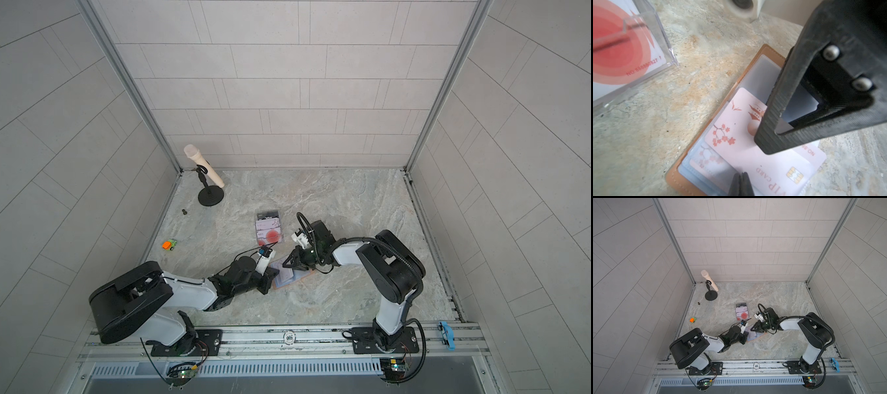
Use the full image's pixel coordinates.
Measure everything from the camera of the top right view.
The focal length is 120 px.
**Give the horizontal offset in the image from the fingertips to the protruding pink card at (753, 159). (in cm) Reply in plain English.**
The off-center distance of the protruding pink card at (753, 159) from the gripper centerline is 1.0 cm right.

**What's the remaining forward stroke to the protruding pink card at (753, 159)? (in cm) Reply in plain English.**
In the pointing direction, the distance still to close between the jaws and the protruding pink card at (753, 159) is 0.9 cm.

